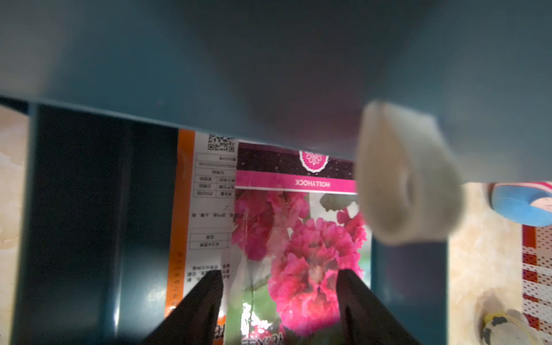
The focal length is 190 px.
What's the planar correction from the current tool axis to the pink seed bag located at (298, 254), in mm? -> It's 16 mm right and 25 mm down.
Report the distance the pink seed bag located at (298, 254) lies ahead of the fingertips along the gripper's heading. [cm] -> Something like 3.6 cm.
